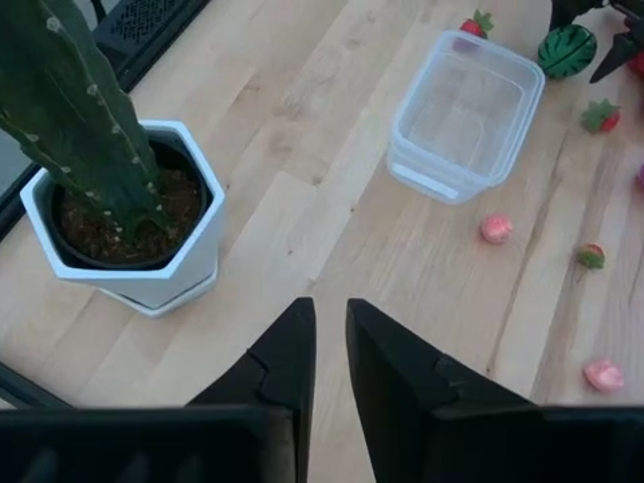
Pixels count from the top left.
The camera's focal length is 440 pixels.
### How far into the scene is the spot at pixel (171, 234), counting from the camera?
31.3 cm

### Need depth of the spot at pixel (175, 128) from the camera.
32.7 cm

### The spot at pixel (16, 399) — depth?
35.3 cm

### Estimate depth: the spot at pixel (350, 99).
53.1 cm

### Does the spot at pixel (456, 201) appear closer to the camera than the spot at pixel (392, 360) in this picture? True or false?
False

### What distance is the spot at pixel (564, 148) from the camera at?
54.3 cm

